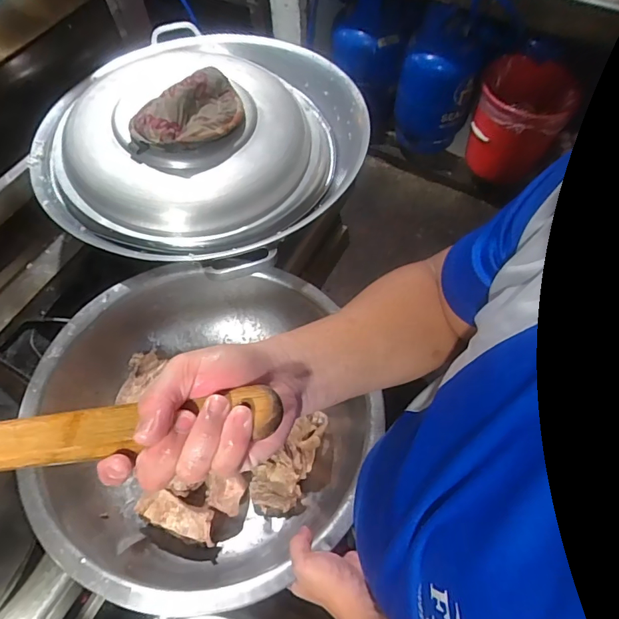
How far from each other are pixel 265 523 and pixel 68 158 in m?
0.63

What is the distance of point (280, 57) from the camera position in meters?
0.92

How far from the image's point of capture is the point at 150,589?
0.51 meters

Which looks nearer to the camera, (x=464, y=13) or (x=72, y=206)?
(x=72, y=206)

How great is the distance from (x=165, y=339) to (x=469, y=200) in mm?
1456

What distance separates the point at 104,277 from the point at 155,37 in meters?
0.54

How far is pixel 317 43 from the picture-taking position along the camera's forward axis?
1669 millimetres

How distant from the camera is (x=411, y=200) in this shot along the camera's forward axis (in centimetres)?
189.1

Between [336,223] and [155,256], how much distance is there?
20.76 inches

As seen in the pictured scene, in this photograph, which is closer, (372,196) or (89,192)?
(89,192)

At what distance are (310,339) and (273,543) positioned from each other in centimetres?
39.1

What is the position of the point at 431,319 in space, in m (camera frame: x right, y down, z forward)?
(0.112, 0.009, 0.421)

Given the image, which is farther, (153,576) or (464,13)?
(464,13)

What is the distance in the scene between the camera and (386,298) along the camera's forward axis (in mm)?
413

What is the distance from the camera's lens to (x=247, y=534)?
647mm

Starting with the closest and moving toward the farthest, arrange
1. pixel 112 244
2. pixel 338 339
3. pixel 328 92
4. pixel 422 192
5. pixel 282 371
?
pixel 282 371
pixel 338 339
pixel 112 244
pixel 328 92
pixel 422 192

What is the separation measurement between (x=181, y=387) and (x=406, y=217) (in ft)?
5.50

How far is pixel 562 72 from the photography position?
158.4cm

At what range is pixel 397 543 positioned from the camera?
36.7 cm

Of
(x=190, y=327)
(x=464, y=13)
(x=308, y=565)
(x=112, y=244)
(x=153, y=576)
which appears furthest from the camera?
(x=464, y=13)

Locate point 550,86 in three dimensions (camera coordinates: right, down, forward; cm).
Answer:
(85.0, -78.9, 161.9)

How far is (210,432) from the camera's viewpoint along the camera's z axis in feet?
0.91

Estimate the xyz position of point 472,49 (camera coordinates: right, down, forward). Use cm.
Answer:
(51.6, -82.4, 145.3)
